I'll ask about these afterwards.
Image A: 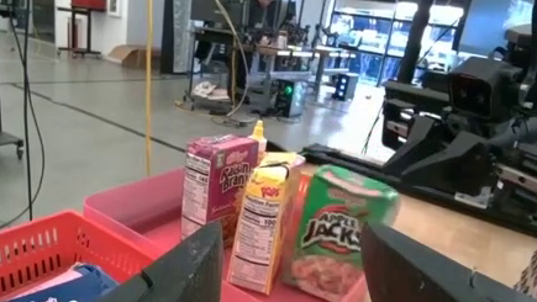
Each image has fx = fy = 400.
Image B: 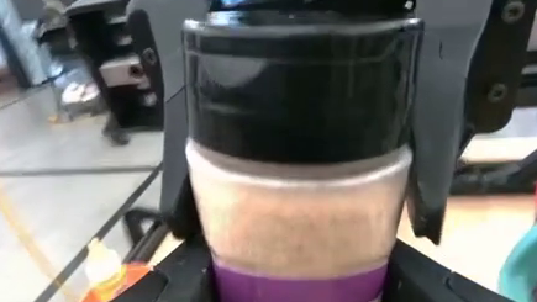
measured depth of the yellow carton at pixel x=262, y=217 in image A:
0.34 metres.
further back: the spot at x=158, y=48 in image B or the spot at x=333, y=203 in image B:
The spot at x=158, y=48 in image B.
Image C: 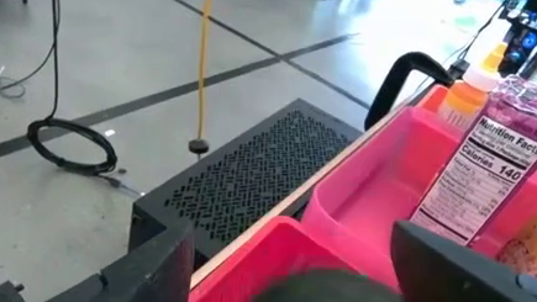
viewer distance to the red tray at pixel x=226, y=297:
0.16 metres.
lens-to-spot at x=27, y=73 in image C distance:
1.72 metres.
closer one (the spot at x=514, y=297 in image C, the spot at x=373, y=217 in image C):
The spot at x=514, y=297 in image C.
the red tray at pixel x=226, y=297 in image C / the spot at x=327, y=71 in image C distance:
2.60 metres.
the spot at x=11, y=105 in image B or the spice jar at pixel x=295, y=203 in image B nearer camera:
The spice jar at pixel x=295, y=203 in image B.
